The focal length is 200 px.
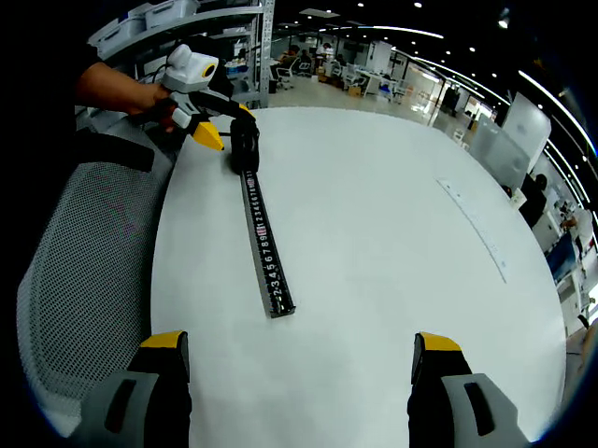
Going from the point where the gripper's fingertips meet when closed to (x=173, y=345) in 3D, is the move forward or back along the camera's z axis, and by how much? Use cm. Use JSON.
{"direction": "back", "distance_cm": 4.6}

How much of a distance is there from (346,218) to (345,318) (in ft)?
0.450

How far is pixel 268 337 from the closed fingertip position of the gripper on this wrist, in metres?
0.072

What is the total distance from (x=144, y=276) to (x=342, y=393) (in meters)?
0.300

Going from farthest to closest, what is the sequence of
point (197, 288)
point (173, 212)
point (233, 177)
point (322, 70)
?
point (322, 70), point (233, 177), point (173, 212), point (197, 288)

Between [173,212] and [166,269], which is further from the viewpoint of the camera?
[173,212]

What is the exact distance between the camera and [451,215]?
31.0cm

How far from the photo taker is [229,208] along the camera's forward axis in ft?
0.868

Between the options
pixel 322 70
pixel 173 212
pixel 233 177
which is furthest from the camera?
pixel 322 70

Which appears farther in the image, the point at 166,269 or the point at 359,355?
the point at 166,269

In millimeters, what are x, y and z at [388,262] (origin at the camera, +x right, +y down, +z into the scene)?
(112, 33, 236)

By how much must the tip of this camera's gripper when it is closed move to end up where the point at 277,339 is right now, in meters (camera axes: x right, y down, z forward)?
(-0.028, 0.038, 0.049)

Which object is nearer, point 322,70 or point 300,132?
point 300,132

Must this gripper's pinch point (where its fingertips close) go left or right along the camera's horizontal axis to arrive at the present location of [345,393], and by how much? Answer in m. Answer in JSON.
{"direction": "right", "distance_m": 0.039}

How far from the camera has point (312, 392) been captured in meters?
0.147

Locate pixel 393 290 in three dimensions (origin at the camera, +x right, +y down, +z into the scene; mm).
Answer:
(112, 64, 215)

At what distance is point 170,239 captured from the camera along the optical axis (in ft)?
0.739

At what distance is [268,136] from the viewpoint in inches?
15.43

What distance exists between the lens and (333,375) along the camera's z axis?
158 mm

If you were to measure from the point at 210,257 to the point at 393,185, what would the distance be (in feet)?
1.067

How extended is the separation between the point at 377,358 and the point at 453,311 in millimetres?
138

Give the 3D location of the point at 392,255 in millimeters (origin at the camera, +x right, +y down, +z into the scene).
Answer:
(122, 24, 243)

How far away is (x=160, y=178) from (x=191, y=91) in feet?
0.593

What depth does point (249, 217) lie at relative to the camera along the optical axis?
0.822 ft

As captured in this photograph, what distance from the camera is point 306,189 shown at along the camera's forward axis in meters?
0.297

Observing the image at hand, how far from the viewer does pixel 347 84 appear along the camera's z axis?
3291 mm

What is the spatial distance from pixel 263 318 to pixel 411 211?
28.1 centimetres
